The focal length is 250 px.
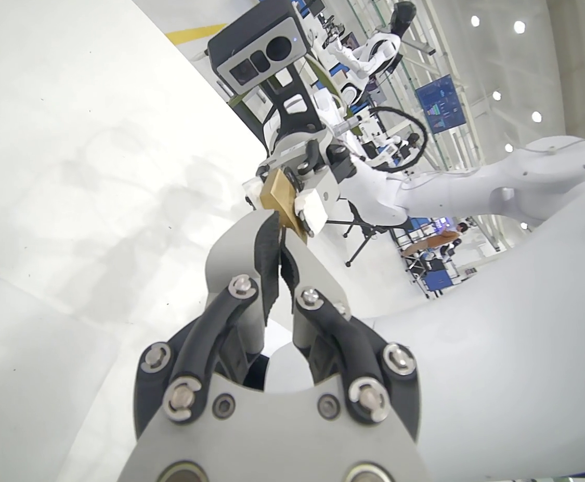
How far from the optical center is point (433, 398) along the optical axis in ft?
0.864

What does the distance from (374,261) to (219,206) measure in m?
3.595

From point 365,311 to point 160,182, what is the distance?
8.526ft

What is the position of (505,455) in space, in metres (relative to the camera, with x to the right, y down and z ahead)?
(0.206, 0.208, 0.227)

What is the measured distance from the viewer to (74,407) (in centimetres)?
17.1

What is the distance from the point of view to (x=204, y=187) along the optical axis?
0.404 meters

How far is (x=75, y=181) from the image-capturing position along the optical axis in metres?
0.239

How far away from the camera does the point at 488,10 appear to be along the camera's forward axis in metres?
3.407

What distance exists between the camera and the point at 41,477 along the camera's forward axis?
13.8 centimetres

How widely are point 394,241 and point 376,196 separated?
199.16 inches

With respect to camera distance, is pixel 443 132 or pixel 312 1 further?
pixel 443 132

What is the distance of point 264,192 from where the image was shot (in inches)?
5.17

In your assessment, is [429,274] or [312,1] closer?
[312,1]

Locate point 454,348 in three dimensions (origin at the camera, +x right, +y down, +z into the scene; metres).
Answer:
(0.178, 0.118, 0.275)

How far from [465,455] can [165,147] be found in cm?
53.4

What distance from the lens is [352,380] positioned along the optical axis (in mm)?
63

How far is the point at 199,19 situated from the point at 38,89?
3.086 metres

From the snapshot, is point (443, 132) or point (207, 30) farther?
point (443, 132)

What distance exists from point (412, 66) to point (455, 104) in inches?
44.97

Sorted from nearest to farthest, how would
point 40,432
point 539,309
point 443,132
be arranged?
point 40,432
point 539,309
point 443,132

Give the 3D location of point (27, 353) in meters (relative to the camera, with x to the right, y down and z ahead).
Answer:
(-0.192, 0.083, 0.161)

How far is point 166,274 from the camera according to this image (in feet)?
0.934

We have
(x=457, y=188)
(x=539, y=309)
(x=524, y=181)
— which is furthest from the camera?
(x=457, y=188)
